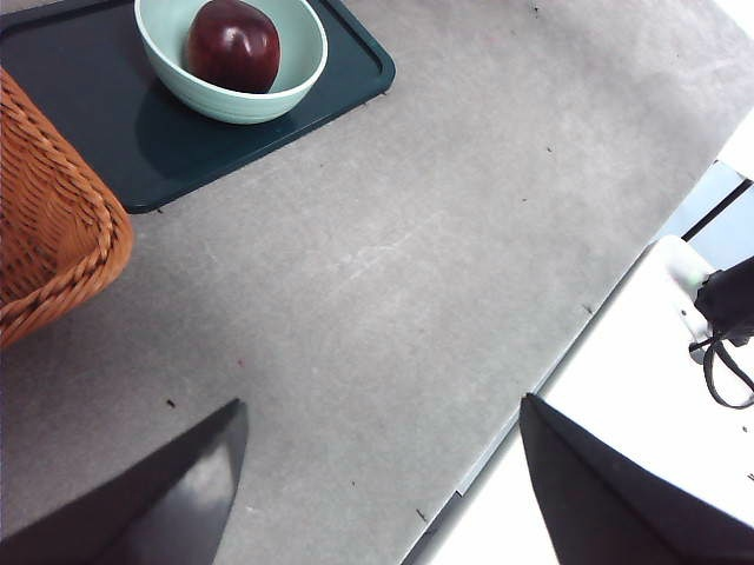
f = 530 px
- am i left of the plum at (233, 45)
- No
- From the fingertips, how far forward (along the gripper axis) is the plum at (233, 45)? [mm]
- Something like 266 millimetres.
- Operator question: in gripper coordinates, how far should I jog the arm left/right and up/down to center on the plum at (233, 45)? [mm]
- It's 97 millimetres left and 93 millimetres up in the gripper's frame.
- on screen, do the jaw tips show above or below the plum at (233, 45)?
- The jaw tips appear below the plum at (233, 45) in the image.
